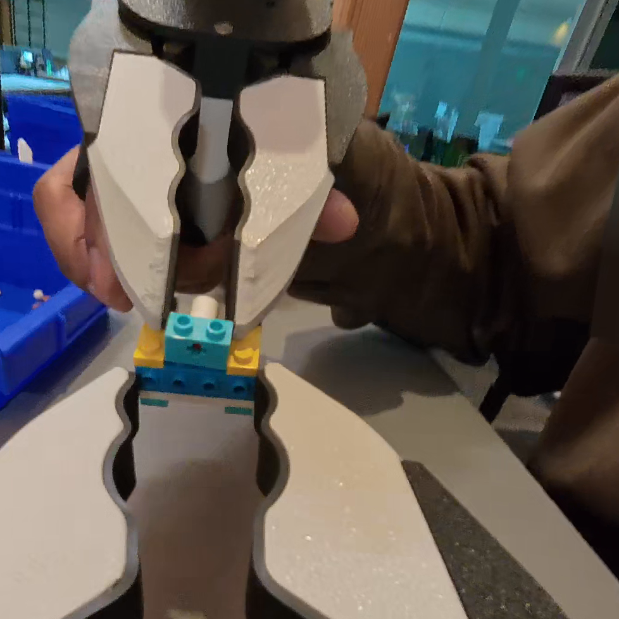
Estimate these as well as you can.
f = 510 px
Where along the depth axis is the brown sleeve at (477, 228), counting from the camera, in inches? It's about 14.7 inches away.
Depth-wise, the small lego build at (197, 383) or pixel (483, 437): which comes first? The small lego build at (197, 383), it seems.
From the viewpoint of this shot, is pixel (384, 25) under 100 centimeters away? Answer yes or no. no
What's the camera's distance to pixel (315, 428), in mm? 102 millimeters, roughly.
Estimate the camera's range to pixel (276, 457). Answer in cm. 9.4 centimeters from the camera.
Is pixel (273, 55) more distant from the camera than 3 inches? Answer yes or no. yes
